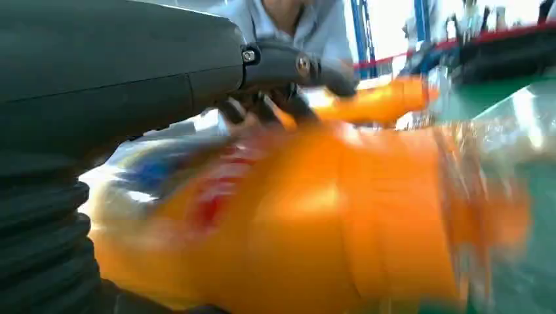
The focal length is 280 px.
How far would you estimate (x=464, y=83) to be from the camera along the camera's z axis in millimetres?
586

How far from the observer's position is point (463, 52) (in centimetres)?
66.5

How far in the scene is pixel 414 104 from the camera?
362 millimetres

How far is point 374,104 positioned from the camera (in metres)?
0.376

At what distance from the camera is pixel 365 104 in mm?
381

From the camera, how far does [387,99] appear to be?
14.60 inches
